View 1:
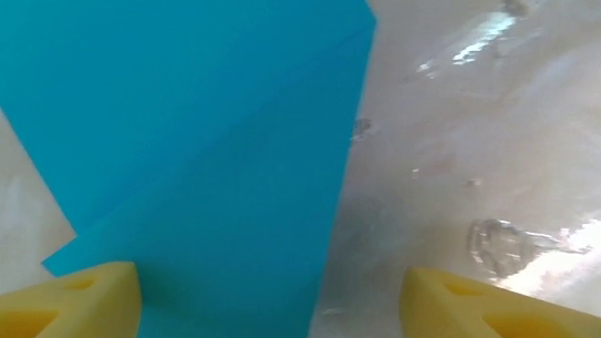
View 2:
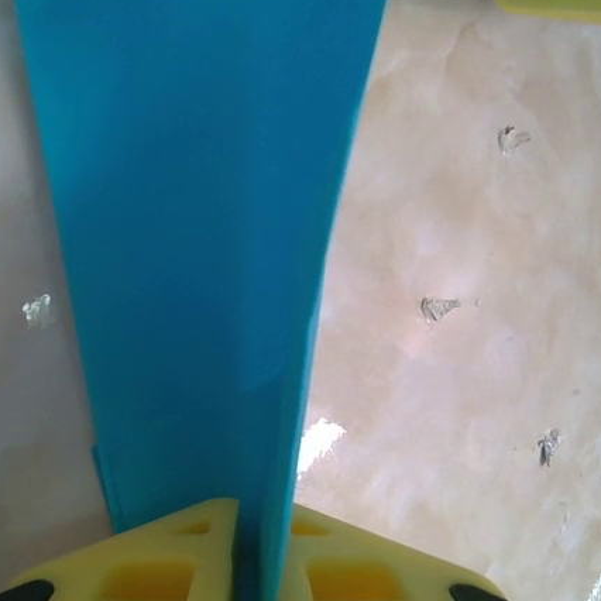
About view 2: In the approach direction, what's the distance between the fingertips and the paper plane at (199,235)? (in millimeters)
25 mm
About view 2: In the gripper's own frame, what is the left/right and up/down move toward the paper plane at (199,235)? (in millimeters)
9 mm to the left, then 43 mm up
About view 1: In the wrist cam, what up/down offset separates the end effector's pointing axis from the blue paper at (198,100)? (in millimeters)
27 mm up
